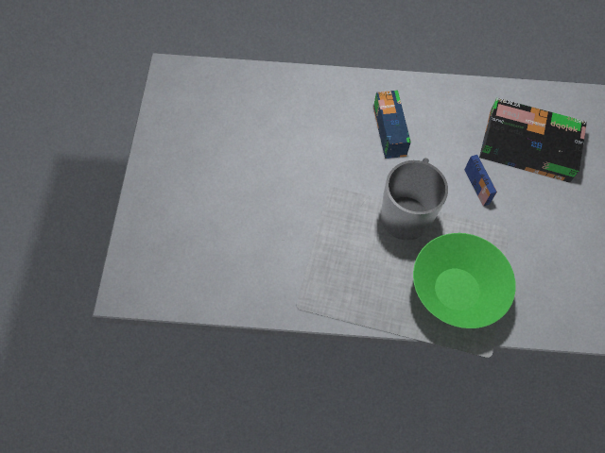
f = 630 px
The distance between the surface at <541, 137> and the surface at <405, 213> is 30.8 cm.
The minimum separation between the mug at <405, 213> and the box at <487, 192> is 8.1 cm.
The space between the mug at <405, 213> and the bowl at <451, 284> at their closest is 2.4 cm.
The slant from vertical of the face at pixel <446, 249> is 43 deg.
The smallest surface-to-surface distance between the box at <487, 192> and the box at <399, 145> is 9.8 cm.
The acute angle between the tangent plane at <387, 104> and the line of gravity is 90 deg.
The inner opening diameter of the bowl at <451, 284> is 14.7 cm.
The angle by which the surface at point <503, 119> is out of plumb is 90 deg.
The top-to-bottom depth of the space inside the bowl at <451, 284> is 4.3 cm.
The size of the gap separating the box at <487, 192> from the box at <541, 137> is 2.6 cm.
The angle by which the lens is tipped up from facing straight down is 26 deg.
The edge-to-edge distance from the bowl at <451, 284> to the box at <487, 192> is 8.4 cm.
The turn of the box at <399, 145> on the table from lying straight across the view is 82 deg.
